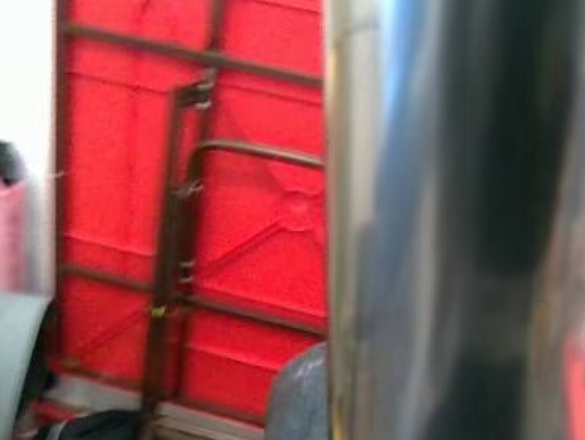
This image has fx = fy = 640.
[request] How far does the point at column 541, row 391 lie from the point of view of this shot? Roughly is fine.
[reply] 7 centimeters
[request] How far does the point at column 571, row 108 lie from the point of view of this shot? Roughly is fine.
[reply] 6 centimeters
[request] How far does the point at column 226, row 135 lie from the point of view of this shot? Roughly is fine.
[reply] 104 centimeters
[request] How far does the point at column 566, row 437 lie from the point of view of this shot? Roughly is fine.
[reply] 7 centimeters
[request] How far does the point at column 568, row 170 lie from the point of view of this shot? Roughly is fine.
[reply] 6 centimeters
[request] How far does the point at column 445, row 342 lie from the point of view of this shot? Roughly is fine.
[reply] 7 centimeters
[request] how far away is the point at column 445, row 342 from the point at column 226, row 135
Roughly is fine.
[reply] 98 centimeters
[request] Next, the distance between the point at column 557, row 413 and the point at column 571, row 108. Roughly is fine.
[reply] 3 centimeters
